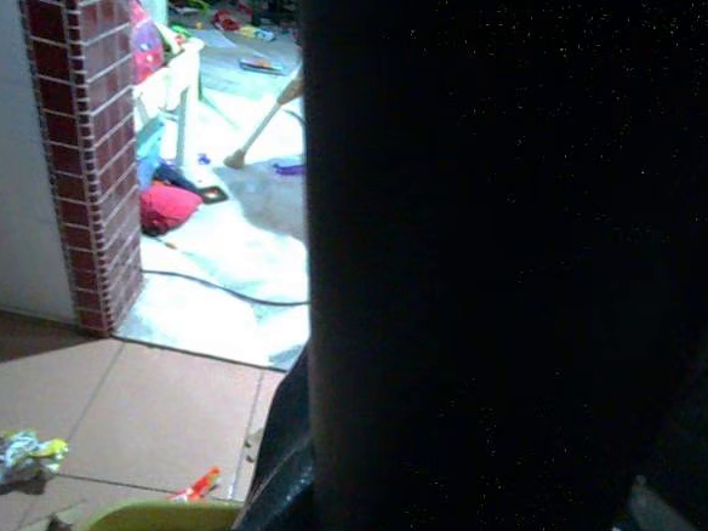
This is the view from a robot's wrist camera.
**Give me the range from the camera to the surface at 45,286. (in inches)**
~35 in

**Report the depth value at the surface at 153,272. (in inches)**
~43 in

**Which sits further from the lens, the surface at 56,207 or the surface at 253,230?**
the surface at 253,230

